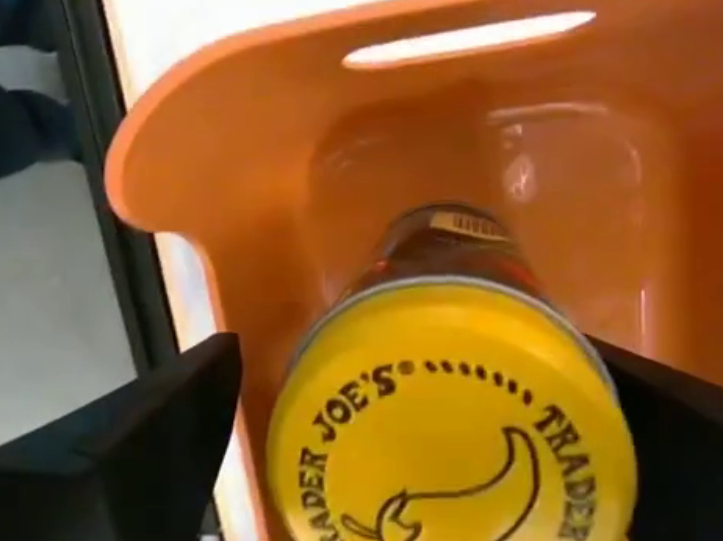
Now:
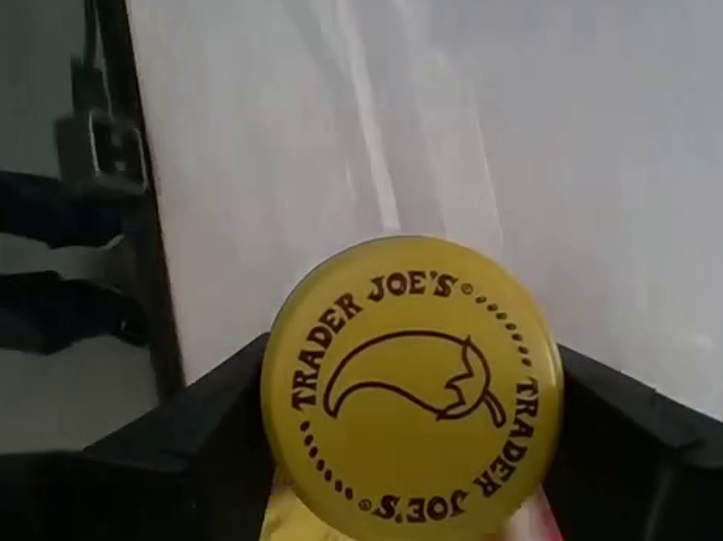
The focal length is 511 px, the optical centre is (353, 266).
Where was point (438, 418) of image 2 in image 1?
moved
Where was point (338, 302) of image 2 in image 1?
moved
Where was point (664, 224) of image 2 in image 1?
out of view
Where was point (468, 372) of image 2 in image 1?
moved
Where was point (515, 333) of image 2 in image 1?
moved
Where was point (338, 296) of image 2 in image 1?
moved
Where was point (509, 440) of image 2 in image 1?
moved
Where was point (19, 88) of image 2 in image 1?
out of view
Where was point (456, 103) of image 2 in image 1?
out of view
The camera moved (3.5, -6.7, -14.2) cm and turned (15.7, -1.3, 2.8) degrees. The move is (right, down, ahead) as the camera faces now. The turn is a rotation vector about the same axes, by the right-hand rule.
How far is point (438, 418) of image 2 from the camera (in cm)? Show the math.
Same point in image 1: it moved, so can't triangulate
Depth by eye ≈ 8.2 cm
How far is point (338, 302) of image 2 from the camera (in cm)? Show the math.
Same point in image 1: it moved, so can't triangulate
Depth by eye ≈ 8.2 cm
